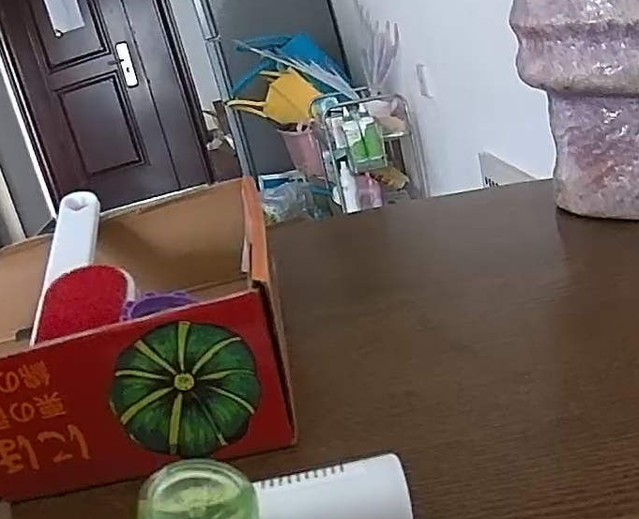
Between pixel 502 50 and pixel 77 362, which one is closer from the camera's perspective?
pixel 77 362

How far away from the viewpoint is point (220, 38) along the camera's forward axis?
2.92 m

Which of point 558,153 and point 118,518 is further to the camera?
point 558,153

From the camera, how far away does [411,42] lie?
1865mm

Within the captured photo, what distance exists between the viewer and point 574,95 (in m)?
0.47

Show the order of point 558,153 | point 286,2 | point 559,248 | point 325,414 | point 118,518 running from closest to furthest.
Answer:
point 118,518, point 325,414, point 559,248, point 558,153, point 286,2

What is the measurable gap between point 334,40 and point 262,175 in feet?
2.29

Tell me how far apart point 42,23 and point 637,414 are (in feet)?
15.85

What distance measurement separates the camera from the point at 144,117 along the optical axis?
15.181 ft

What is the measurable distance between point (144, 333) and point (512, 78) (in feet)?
3.70

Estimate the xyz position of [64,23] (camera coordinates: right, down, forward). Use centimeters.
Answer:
(-161.8, -168.8, 436.7)

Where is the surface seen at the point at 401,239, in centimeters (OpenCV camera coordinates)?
(5.9, -1.6, 51.0)

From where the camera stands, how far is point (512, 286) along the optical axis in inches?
15.60

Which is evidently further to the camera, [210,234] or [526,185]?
[526,185]

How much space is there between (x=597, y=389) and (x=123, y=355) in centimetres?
19.7

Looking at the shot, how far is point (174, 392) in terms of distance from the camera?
0.862 ft

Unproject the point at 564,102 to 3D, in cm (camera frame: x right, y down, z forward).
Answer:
(18.0, -12.3, 48.6)

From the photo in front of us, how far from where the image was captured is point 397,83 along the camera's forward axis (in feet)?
7.05

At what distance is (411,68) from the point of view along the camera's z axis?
192.7 centimetres

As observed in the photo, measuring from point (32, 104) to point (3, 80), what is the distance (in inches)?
10.78

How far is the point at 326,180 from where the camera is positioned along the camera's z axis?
2401 mm

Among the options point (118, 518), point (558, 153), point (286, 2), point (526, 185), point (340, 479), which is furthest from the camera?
point (286, 2)

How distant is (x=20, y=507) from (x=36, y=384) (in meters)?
0.07
